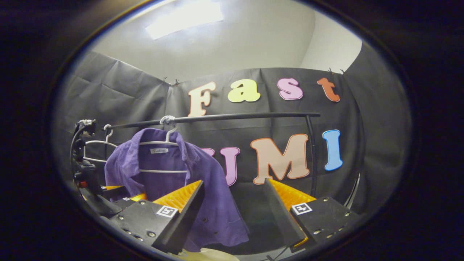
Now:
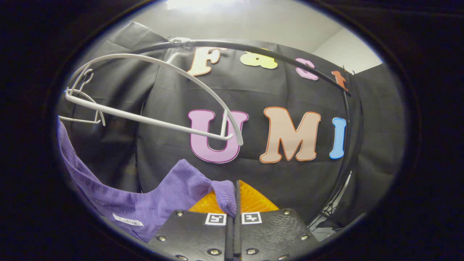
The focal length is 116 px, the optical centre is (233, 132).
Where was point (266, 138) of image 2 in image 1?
[256, 165]
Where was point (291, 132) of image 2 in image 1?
[278, 157]
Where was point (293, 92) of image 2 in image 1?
[277, 120]
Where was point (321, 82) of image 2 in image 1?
[306, 99]
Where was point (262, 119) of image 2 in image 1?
[251, 150]
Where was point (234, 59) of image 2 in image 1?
[223, 98]
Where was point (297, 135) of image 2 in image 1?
[284, 158]
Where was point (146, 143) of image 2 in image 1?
hidden
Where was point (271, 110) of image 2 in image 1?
[256, 142]
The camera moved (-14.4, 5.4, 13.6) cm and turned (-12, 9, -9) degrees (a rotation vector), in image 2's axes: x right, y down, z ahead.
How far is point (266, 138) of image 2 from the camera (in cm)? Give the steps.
In image 1: (256, 165)
Lens distortion: too large to triangulate
Depth ≈ 52.7 cm
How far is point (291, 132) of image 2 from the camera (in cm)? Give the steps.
In image 1: (278, 157)
Lens distortion: too large to triangulate
Depth ≈ 51.3 cm
